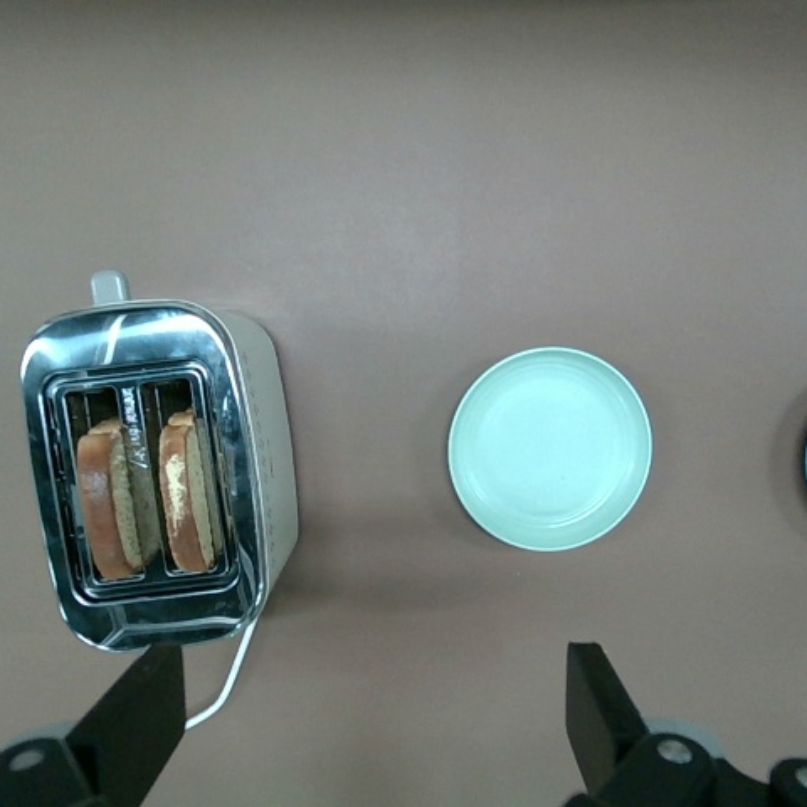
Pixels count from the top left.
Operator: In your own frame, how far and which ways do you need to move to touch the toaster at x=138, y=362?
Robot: 0.182 metres to the left / 0.070 metres up / 0.287 metres forward
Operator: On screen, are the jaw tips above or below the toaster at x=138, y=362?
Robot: below
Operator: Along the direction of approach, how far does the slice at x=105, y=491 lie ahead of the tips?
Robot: 0.248 metres
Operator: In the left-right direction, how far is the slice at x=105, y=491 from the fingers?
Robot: 0.190 metres to the left
